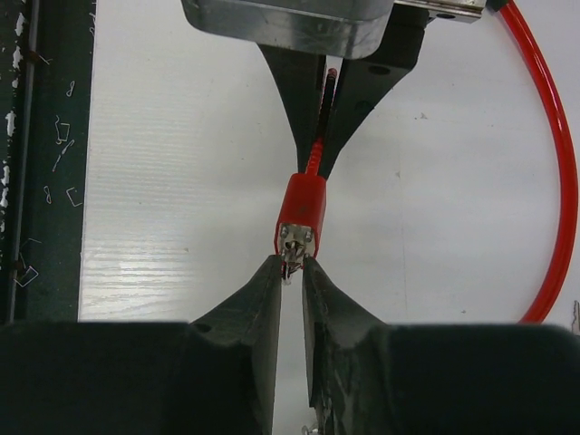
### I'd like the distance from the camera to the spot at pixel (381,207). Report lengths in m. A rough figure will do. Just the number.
0.29

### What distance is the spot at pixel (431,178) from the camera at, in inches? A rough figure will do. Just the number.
12

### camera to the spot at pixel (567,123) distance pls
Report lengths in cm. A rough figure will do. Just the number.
36

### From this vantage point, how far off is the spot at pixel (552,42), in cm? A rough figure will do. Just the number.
36

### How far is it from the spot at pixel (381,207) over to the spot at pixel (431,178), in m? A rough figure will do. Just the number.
0.06

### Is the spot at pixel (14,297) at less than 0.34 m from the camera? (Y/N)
Y

